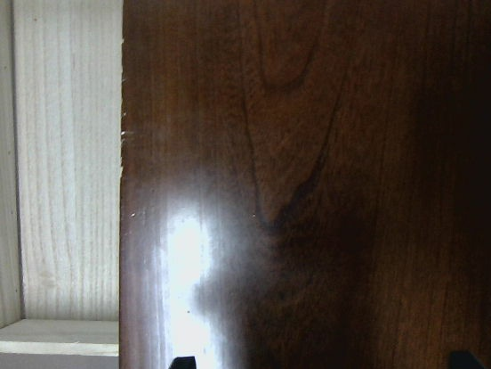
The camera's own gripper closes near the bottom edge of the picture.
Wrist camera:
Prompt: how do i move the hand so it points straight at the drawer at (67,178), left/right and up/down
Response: Left 258mm, up 66mm.

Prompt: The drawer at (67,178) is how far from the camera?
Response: 459mm.

